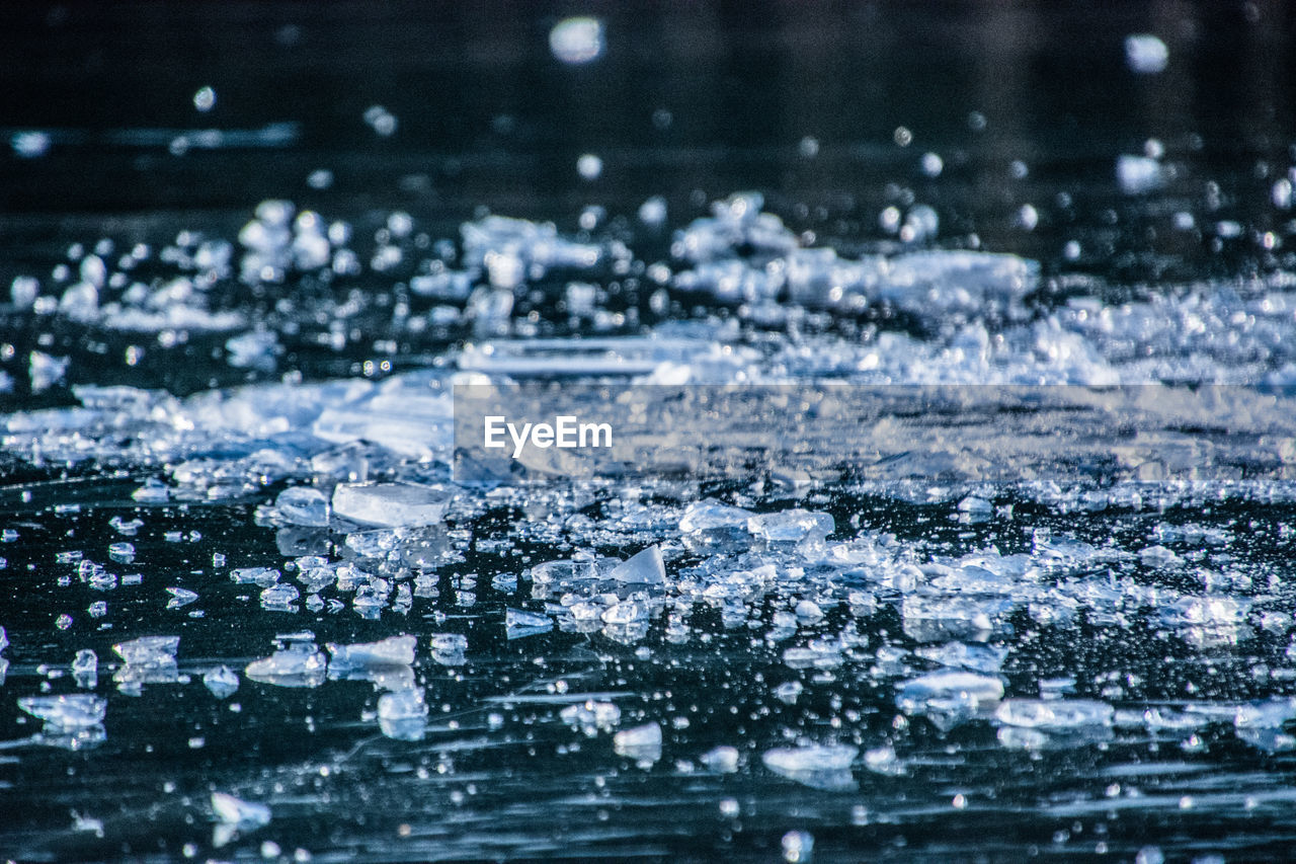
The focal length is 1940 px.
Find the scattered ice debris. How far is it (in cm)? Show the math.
Pixel: (389, 503)
Opposite edges: (333, 501), (444, 506)
Size in the image = √((444 − 333)² + (506 − 501)²) = 111 px
Physical size ≈ 8.2 cm
Distance = focal length × physical size / size in the image = 1940 × 8.2 / 111 = 143.3 cm
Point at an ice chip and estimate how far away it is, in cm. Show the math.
Pixel: (1054, 714)
Opposite edges: (994, 712), (1115, 714)
Size in the image = √((1115 − 994)² + (714 − 712)²) = 121 px
Physical size ≈ 7.3 cm
Distance = focal length × physical size / size in the image = 1940 × 7.3 / 121 = 117.0 cm
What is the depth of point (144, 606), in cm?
131.1
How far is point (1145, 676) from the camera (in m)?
1.211
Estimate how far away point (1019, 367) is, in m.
1.750
